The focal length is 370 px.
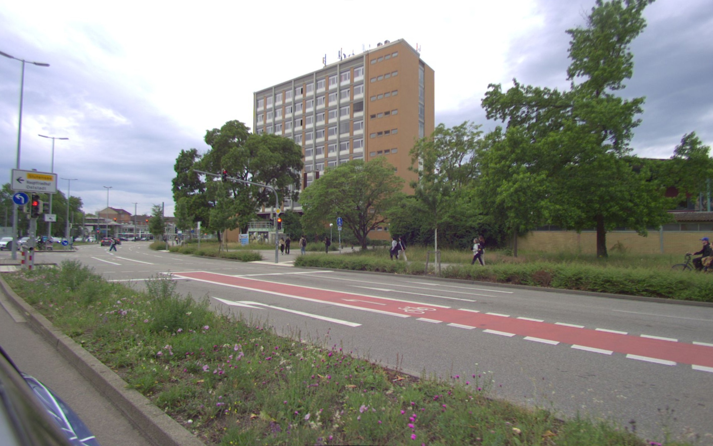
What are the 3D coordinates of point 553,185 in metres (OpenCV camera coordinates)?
(10.84, -1.88, 19.79)

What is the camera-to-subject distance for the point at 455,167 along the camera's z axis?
4747cm

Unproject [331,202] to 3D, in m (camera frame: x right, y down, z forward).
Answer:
(-1.55, -1.49, 28.77)

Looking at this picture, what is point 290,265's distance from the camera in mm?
24412

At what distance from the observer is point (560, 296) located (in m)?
11.8

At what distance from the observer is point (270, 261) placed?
28441 millimetres

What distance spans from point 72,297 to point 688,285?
53.4ft

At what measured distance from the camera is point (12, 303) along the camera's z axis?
7383 millimetres

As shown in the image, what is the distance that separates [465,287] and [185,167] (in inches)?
2221

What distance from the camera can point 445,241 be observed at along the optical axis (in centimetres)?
3183

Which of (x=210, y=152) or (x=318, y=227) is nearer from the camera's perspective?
(x=318, y=227)

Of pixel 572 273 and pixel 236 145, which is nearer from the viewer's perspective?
pixel 572 273

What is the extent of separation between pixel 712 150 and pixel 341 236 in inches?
1721

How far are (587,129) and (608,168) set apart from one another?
2431mm

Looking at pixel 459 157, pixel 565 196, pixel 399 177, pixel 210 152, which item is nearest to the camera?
pixel 565 196

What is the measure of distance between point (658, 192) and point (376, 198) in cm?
1765

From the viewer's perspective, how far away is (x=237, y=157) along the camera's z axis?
2170 inches

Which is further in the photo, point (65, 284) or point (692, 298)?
point (692, 298)

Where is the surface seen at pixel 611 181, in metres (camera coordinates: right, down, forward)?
(14.05, -2.10, 19.98)

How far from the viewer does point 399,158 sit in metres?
69.1

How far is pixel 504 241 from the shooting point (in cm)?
3311

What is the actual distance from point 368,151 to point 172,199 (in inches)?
1443

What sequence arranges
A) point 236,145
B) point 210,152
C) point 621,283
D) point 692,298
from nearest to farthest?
1. point 692,298
2. point 621,283
3. point 210,152
4. point 236,145
